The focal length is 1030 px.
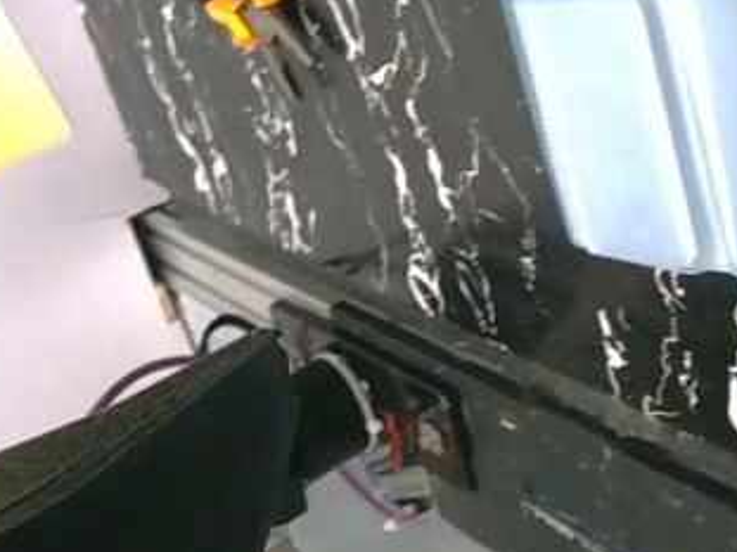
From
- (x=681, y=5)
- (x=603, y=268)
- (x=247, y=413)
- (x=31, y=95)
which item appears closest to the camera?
(x=247, y=413)

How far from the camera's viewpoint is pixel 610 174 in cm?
33.5

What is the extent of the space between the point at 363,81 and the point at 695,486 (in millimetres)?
231

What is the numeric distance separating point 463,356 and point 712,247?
224 millimetres

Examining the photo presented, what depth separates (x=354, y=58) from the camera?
0.48 metres

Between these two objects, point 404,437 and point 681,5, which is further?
point 404,437

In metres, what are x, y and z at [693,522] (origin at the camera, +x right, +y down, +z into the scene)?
(0.135, 0.103, 0.417)

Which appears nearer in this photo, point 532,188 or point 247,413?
point 247,413

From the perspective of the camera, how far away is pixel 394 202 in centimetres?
50.5

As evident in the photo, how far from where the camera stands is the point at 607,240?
0.35m

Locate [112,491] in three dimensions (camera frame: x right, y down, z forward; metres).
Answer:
(-0.022, 0.019, 0.100)

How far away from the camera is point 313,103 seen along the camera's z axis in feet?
1.74

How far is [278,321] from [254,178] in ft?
0.36

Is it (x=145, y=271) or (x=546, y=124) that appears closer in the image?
(x=546, y=124)

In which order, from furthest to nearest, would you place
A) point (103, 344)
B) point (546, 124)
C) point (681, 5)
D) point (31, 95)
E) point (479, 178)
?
1. point (103, 344)
2. point (479, 178)
3. point (546, 124)
4. point (681, 5)
5. point (31, 95)

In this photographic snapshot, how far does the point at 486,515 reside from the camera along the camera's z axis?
580 mm

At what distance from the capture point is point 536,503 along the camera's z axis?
0.52 metres

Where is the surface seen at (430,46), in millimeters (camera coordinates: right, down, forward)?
(26, -93, 418)

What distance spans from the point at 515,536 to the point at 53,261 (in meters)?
0.45

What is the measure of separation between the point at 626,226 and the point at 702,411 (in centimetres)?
8.5

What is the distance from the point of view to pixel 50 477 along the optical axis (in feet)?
0.32

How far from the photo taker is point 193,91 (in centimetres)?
66.0

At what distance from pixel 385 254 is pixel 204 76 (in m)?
0.18
